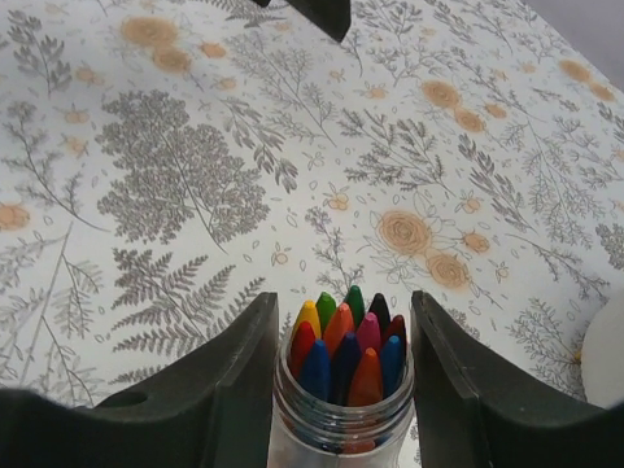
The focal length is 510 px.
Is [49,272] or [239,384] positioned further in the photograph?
[49,272]

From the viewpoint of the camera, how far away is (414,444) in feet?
0.891

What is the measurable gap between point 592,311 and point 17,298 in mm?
365

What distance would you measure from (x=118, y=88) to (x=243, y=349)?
351 millimetres

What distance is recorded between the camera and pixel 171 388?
0.264ft

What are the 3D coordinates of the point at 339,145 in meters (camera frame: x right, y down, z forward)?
(0.022, -0.070, 0.404)

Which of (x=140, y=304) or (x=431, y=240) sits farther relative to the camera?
(x=431, y=240)

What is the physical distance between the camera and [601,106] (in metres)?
0.522

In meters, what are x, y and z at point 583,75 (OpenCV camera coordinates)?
(0.308, -0.180, 0.556)

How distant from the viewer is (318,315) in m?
0.133

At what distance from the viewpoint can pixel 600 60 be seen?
591 mm

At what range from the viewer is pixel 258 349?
0.100 m

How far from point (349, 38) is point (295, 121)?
0.482 feet

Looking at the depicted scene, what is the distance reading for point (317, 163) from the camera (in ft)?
1.269

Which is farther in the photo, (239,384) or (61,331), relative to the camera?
(61,331)

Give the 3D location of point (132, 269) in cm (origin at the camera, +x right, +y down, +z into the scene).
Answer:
(-10.4, 2.1, 30.6)

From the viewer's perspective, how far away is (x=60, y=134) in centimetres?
35.9

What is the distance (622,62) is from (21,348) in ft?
2.132

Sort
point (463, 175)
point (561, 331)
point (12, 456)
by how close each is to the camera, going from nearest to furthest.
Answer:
point (12, 456), point (561, 331), point (463, 175)

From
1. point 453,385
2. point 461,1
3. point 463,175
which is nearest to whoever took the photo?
point 453,385

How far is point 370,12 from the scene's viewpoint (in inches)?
21.37

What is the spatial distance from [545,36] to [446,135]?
0.272m

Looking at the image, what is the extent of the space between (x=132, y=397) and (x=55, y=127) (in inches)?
13.23
